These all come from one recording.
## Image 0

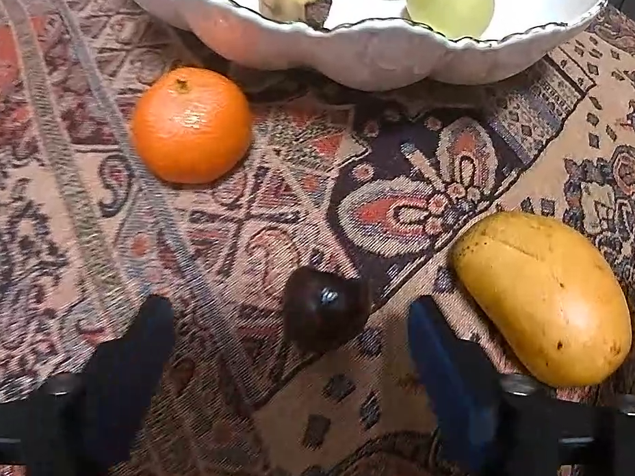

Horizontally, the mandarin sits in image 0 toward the left.
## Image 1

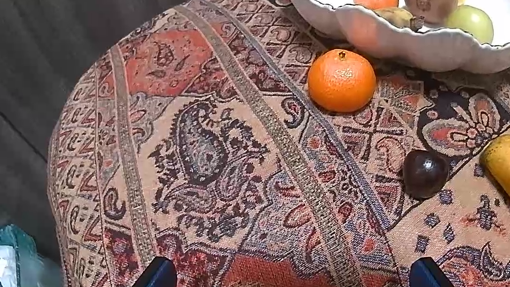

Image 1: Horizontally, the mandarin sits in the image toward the right.
